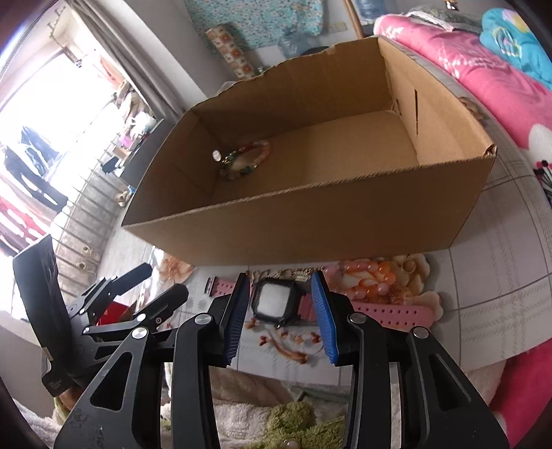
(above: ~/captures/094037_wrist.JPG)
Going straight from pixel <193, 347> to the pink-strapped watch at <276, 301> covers 129 millimeters.
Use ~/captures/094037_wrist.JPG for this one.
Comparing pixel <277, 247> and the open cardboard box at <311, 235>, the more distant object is pixel <277, 247>.
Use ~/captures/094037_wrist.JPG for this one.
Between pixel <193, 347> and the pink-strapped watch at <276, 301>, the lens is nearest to pixel <193, 347>.
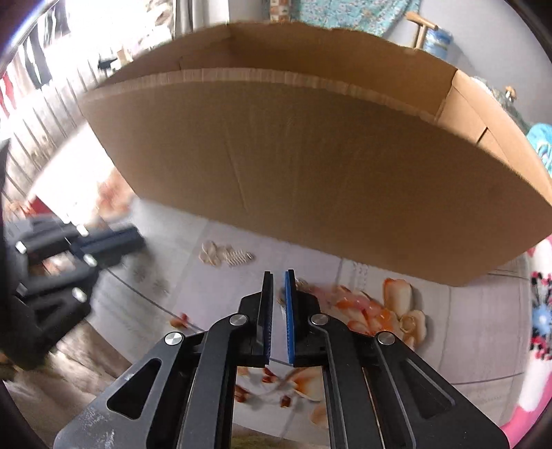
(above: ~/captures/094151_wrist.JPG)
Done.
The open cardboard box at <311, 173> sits 77 millimeters from the camera.
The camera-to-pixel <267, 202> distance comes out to 107 millimeters.
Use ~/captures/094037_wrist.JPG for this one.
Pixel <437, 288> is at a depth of 132 millimeters.
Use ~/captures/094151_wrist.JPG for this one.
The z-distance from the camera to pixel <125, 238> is 127 millimeters.
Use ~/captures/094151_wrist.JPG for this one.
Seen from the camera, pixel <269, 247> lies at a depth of 146 millimeters.
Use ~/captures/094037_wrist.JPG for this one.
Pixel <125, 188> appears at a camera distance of 1939 millimeters.
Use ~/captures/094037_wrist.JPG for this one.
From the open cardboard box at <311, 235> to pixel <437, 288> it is 116 millimeters.
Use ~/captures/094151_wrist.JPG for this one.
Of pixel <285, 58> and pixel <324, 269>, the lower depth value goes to pixel <324, 269>.
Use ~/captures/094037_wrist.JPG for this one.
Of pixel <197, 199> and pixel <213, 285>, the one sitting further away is pixel <197, 199>.
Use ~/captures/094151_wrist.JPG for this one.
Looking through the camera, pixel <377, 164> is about 62 millimeters away.
